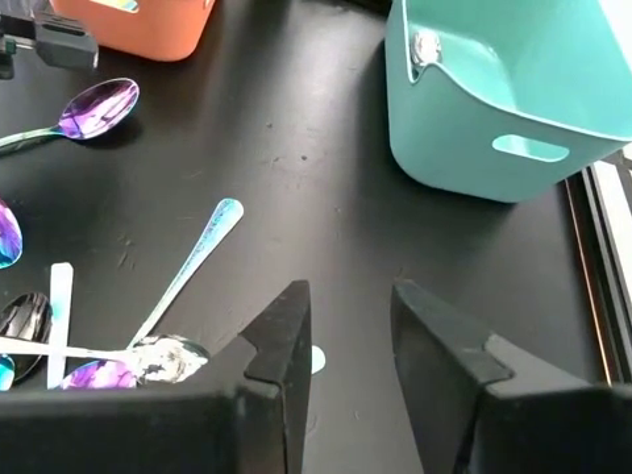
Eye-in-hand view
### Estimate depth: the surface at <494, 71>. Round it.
51cm

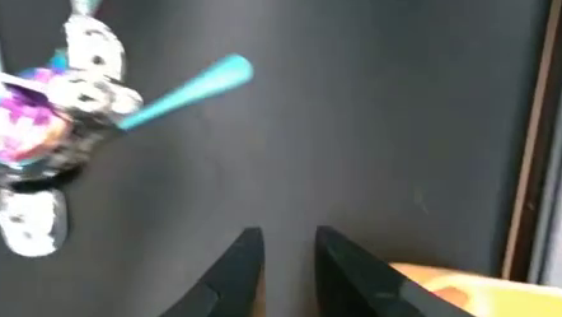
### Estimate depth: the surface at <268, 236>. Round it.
29cm

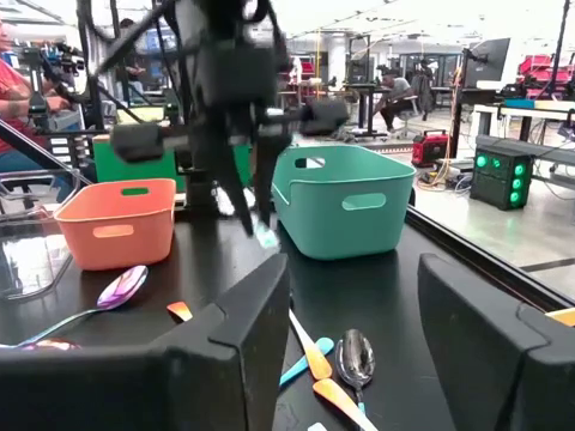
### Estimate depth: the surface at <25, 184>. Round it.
67cm

